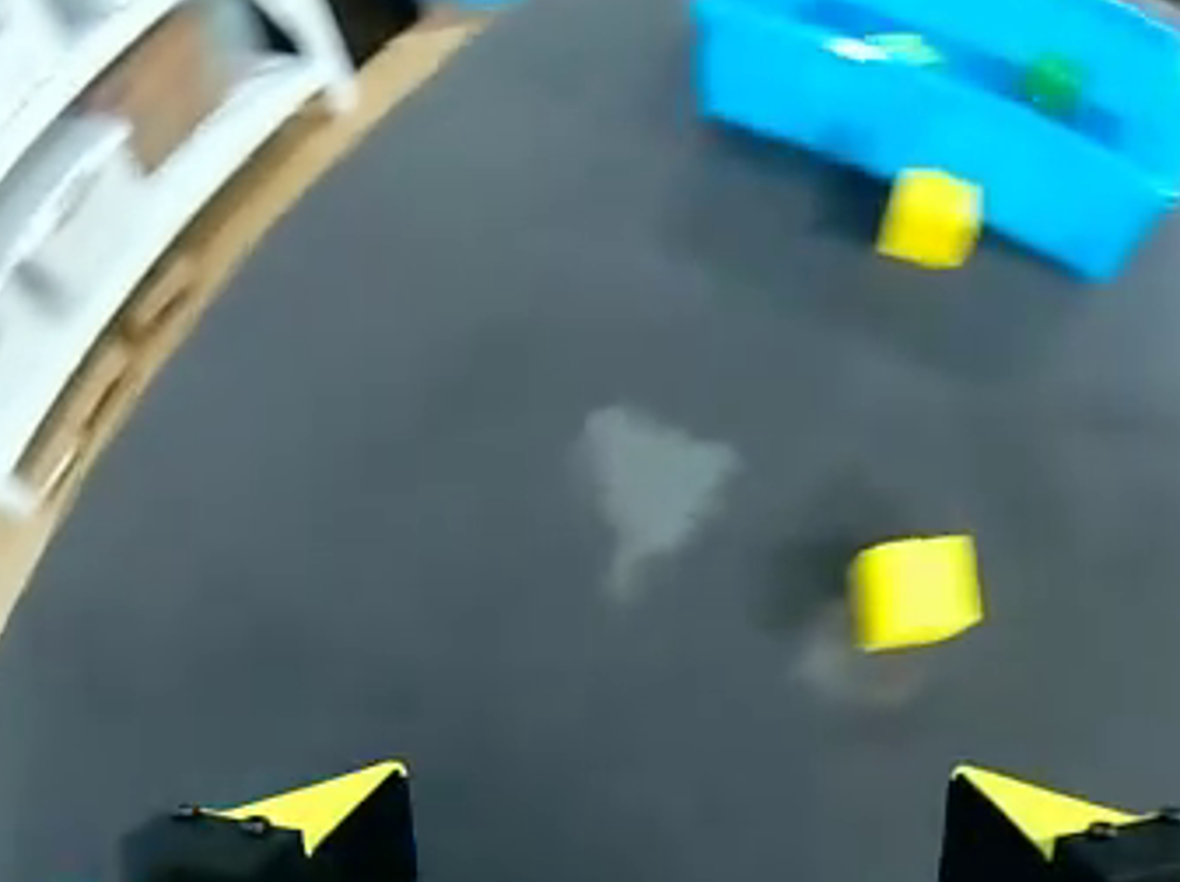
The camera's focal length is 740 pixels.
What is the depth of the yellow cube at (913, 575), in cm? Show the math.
Real size ≈ 3.4 cm
Edge pixels: (910, 539), (921, 643)
Apparent size = sqrt((921 - 910)^2 + (643 - 539)^2) = 105 px
Depth = focal length * real size / apparent size = 740 * 3.4 / 105 = 24.0 cm
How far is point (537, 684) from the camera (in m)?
0.252
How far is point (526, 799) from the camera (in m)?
0.238
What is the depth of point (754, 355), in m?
0.294
